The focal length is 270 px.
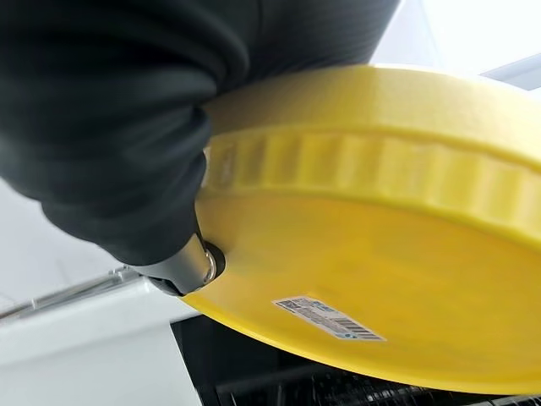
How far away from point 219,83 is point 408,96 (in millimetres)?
47

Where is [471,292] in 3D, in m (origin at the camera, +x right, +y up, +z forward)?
(0.085, -0.029, 0.106)

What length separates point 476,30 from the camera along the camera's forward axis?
3.451 feet

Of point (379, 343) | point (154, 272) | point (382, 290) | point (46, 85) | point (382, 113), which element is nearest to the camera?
point (46, 85)

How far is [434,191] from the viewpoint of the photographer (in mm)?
61

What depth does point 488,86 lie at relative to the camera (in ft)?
0.22

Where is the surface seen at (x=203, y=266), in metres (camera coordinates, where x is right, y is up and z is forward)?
(-0.021, -0.019, 0.103)

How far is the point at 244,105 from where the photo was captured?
7.6 cm

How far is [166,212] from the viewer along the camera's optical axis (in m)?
0.07

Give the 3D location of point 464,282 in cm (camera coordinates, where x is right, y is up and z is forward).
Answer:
(8.0, -2.5, 10.3)

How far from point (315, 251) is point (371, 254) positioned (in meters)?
0.02

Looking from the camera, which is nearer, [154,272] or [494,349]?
[154,272]

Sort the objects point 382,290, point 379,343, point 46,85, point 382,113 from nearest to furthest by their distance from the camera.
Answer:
1. point 46,85
2. point 382,113
3. point 382,290
4. point 379,343

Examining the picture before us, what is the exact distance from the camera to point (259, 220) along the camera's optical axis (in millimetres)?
99

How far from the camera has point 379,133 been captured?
63 millimetres

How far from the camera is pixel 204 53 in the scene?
0.174 feet

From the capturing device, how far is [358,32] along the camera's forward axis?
63mm

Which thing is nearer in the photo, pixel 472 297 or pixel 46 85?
pixel 46 85

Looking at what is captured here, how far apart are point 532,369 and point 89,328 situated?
0.42m

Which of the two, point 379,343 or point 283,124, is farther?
point 379,343

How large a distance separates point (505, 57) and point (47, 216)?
1.67 meters

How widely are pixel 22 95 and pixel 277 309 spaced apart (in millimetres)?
157
